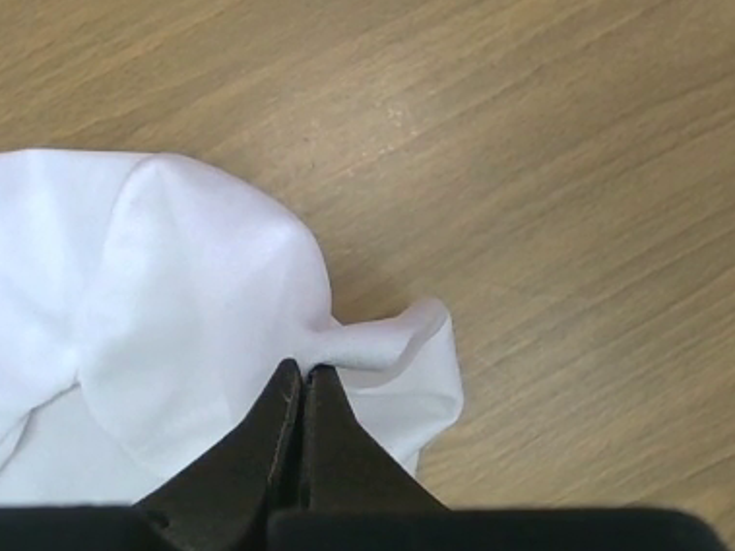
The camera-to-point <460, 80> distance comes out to 26.0 centimetres.
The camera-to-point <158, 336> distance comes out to 23.5 centimetres.
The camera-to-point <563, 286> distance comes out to 26.6 centimetres.
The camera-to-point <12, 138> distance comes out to 24.2 centimetres.
